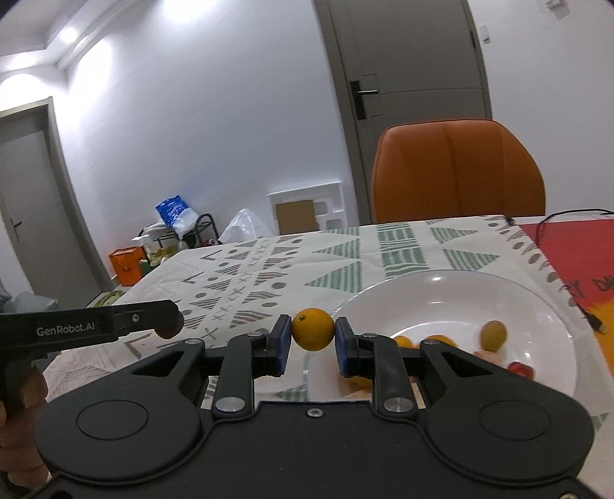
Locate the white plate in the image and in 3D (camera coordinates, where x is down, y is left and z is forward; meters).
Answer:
(537, 307), at (0.046, -0.192, 0.189)

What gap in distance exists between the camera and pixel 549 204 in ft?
3.024

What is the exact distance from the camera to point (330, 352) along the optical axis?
0.724ft

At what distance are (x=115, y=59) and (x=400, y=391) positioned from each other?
2707 mm

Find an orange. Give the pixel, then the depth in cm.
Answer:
[313,330], 12.7 cm

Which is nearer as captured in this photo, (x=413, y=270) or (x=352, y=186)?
(x=413, y=270)

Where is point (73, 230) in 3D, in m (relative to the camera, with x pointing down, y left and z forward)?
(-0.227, 2.368, 2.045)

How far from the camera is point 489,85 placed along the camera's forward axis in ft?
3.987

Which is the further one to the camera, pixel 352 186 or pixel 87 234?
pixel 87 234

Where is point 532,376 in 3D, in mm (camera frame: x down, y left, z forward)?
(90, -158, 150)

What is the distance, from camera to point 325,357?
0.214 m

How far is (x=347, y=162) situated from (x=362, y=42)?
74.6 cm

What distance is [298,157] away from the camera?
168.6 centimetres

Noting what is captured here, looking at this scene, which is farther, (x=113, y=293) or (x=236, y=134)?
(x=113, y=293)

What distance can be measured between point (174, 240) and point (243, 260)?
183.5 cm

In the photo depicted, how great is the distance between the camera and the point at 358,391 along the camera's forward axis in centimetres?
19.0

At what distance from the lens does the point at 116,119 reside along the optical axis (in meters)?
1.741

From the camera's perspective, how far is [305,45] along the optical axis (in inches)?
53.11

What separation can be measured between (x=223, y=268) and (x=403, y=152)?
504 millimetres
